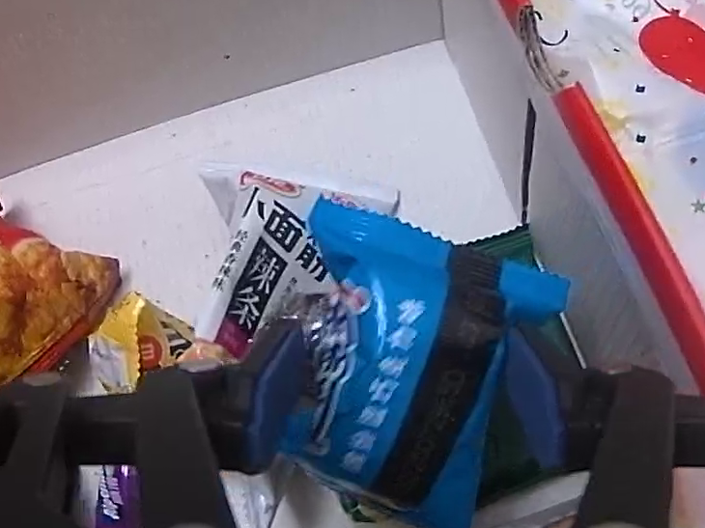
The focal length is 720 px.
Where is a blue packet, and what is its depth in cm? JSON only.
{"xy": [404, 341], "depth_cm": 13.7}
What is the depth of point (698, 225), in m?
0.251
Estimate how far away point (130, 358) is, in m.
0.211
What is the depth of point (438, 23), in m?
0.316
